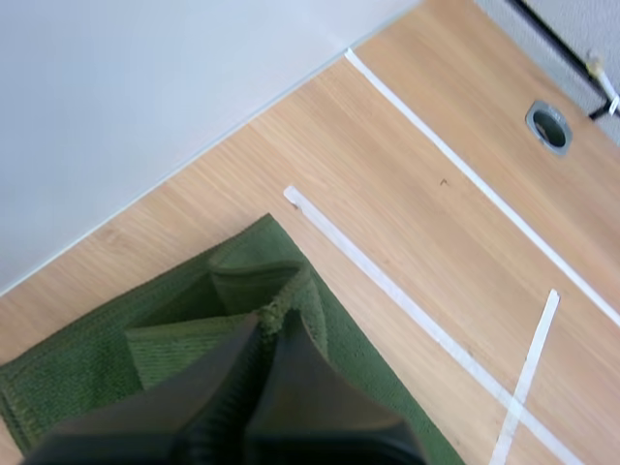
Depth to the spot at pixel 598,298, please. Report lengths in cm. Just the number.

37.8

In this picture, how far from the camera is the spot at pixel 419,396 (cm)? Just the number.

26.1

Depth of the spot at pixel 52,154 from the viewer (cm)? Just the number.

19.1

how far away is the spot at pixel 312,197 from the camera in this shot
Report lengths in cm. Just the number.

28.5

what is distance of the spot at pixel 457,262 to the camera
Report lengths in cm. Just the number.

32.0

